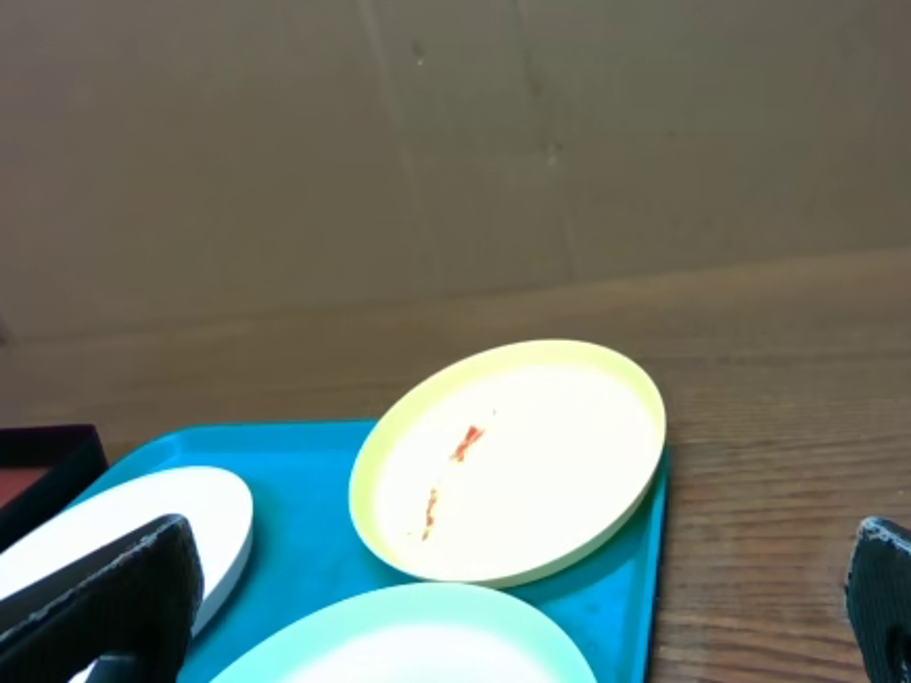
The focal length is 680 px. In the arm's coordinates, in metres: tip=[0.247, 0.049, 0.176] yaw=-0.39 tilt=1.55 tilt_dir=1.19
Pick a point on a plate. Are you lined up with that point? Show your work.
Plate: pixel (506, 464)
Going straight down, the gripper lands: below the image
Error right in the image ≈ -0.052 m
Error up in the image ≈ 0.248 m
Image right, in the arm's axes = (cos(yaw), sin(yaw)) = (cos(-0.39), sin(-0.39)) = (0.925, -0.380)
Image up, in the arm's axes = (-sin(yaw), cos(yaw)) = (0.380, 0.925)
Move = error right × image right + error up × image up = -0.052 × (0.925, -0.380) + 0.248 × (0.380, 0.925) = (0.046, 0.249) m
Target = tip + move = (0.247, 0.049) + (0.046, 0.249) = (0.293, 0.298) m
Length of the move = √(0.046² + 0.249²) = 0.253 m
Lined up (within 0.02 m)? 0.253 ≥ 0.02, so no
